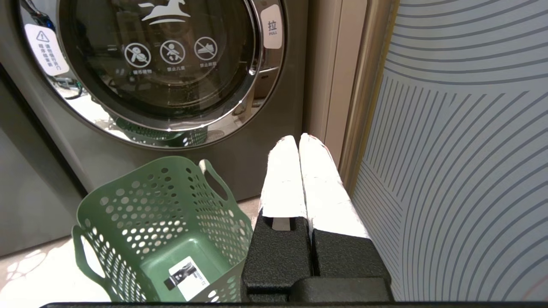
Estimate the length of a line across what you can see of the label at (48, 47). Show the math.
Real size ≈ 5.1 cm
Opposite edges: (34, 53), (58, 43)
Size in the image = √((58 − 34)² + (53 − 43)²) = 26 px
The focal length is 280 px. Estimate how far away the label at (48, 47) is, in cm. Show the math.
Distance from the camera = focal length × real size / size in the image = 280 × 5.1 / 26 = 54.9 cm
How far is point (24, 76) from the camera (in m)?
0.567
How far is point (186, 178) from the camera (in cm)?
75.1
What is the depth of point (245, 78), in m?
0.704
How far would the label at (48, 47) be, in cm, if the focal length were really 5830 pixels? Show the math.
Distance from the camera = focal length × real size / size in the image = 5830 × 5.1 / 26 = 1143.6 cm
